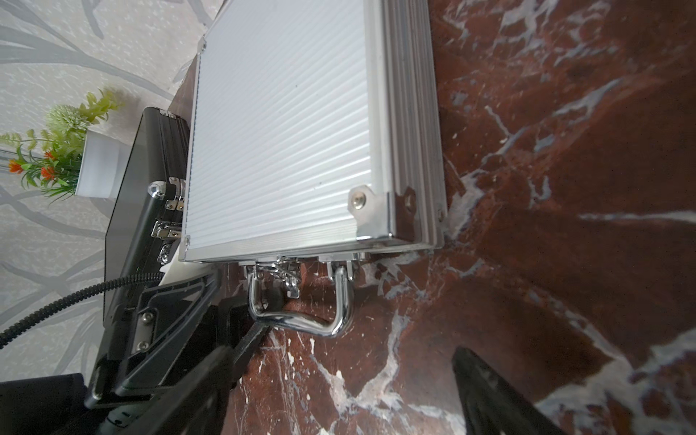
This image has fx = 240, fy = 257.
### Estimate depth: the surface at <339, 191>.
I'd estimate 10.4 cm.

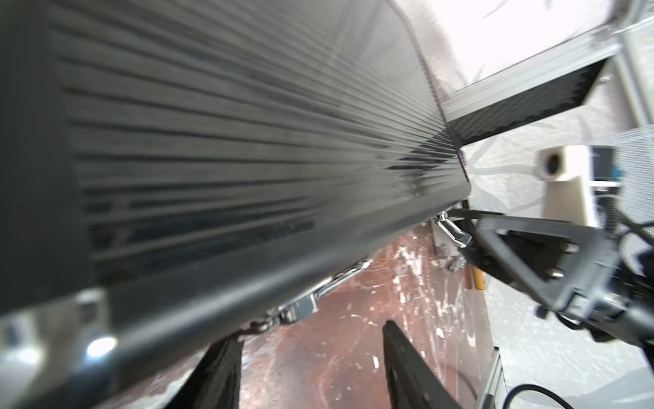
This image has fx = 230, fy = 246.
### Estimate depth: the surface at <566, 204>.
I'd estimate 22.2 cm.

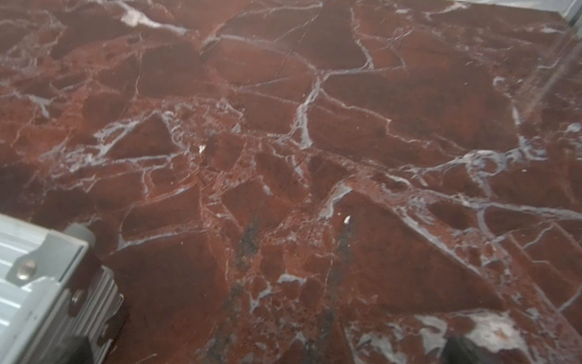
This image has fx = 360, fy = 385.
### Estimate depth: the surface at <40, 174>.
I'd estimate 20.7 cm.

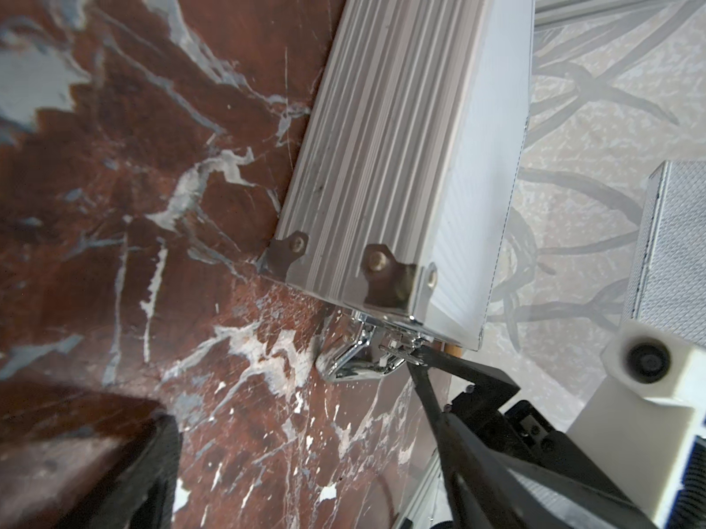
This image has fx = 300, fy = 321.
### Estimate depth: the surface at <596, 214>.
I'd estimate 51.3 cm.

